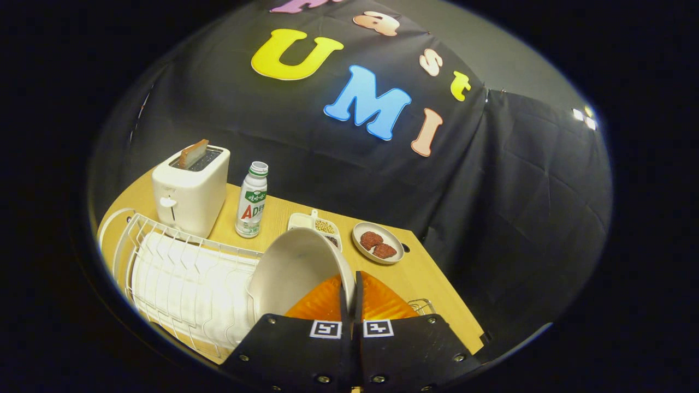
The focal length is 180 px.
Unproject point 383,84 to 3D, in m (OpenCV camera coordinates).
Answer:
(0.120, -0.544, 0.550)

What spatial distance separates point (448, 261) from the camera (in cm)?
96.1

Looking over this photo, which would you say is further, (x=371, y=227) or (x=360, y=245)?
(x=371, y=227)

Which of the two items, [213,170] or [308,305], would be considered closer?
[308,305]

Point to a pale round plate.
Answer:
(295, 270)

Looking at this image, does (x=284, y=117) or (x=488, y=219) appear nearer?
(x=284, y=117)

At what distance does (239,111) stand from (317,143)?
0.335 meters

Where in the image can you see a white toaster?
(188, 193)

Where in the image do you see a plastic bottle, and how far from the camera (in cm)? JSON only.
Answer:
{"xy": [252, 201], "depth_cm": 29.2}

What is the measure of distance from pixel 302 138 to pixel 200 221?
19.20 inches

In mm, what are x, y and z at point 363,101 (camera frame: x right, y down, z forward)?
(42, -451, 580)

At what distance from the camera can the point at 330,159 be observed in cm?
68.5

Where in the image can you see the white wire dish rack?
(174, 284)

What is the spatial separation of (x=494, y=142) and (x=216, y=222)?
4.511ft

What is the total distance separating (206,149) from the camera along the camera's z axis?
0.290 metres

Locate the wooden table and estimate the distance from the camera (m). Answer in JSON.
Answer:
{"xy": [432, 289], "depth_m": 0.486}

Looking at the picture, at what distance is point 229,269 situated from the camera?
25.4 cm

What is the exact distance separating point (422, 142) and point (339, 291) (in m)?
0.863

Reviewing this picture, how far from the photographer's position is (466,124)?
795mm

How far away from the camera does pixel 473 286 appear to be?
0.733 meters

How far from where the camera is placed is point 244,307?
0.211 m

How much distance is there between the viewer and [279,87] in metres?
0.444
